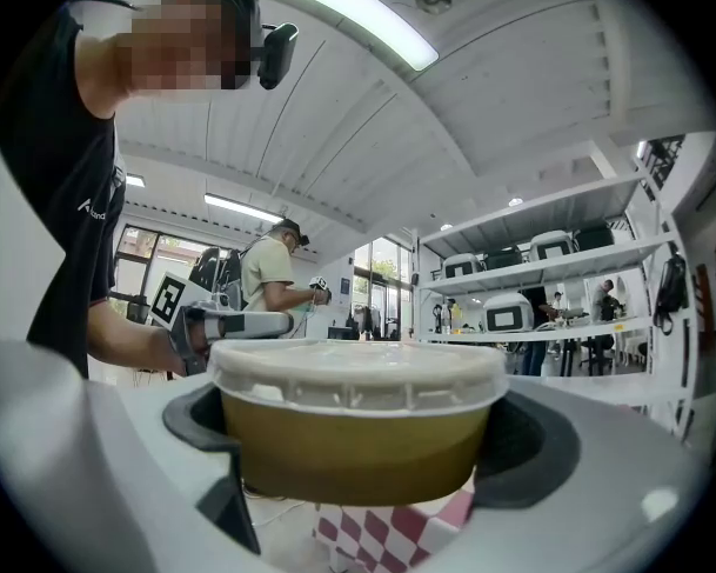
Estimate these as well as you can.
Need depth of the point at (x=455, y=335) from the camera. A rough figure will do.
about 1.2 m
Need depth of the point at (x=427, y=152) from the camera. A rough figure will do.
about 1.7 m
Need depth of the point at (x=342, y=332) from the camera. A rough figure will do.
about 4.8 m
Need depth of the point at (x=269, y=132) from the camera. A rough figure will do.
about 1.5 m
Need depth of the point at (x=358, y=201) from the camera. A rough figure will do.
about 2.7 m
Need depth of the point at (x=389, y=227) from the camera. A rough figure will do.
about 2.9 m
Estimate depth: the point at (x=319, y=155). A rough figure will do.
about 1.9 m
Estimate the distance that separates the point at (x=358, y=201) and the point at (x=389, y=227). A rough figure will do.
about 0.7 m
